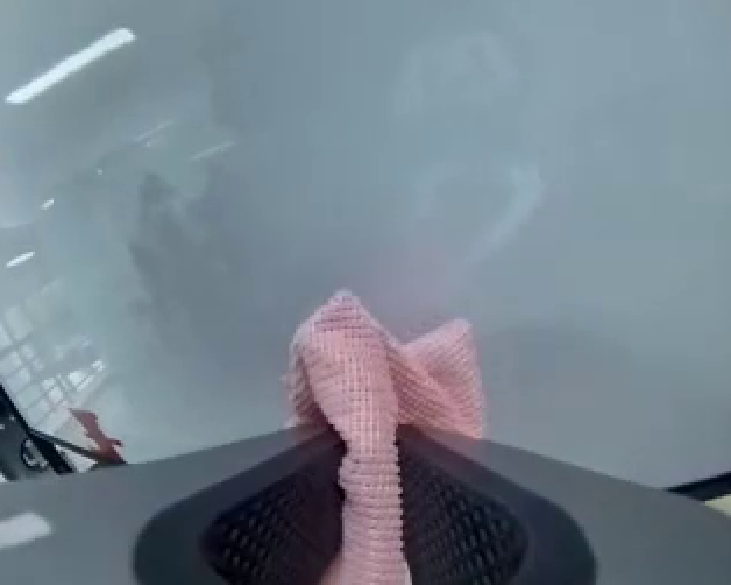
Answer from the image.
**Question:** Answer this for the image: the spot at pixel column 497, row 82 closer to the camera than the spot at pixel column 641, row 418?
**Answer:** yes

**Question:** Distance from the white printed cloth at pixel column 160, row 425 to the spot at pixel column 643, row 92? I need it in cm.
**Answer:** white printed cloth not visible

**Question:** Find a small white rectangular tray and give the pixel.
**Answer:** not in view

